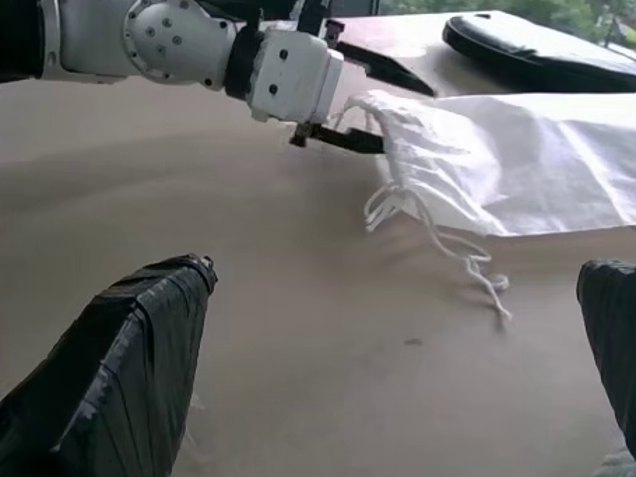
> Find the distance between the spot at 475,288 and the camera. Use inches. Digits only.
11.9
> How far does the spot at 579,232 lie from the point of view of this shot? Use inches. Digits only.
13.9
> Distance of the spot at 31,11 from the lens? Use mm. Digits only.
314
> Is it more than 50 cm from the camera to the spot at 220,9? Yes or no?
no
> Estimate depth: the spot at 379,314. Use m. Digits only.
0.282
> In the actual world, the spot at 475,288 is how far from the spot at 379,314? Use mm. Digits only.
60
